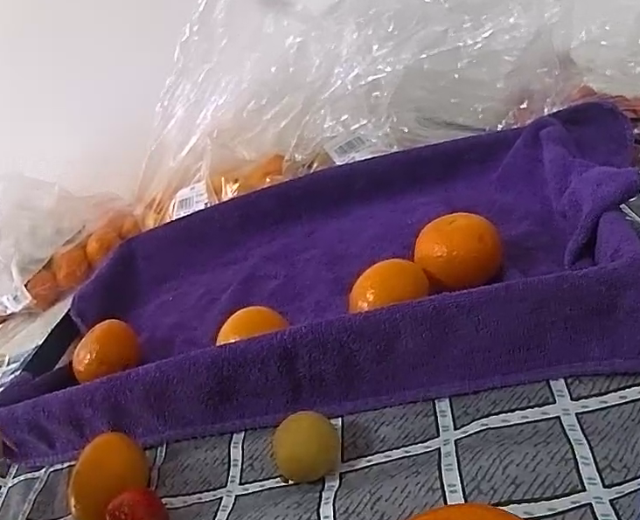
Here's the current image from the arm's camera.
[INFO] range to the surface at (305, 285): 29.9 cm.
[INFO] the surface at (332, 433) z distance from camera: 17.5 cm.
[INFO] farther one between the surface at (128, 56) and the surface at (372, 465): The surface at (128, 56).
